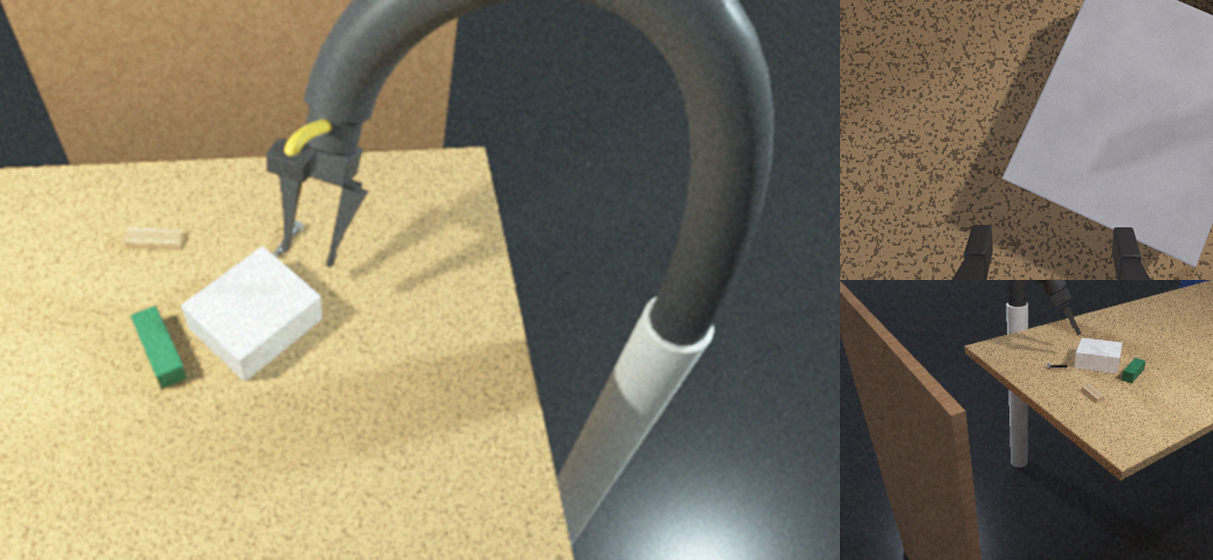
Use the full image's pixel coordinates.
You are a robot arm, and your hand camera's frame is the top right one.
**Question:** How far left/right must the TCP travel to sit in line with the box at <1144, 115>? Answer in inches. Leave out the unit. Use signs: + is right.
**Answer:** +2

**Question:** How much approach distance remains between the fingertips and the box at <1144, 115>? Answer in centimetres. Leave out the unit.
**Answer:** 6

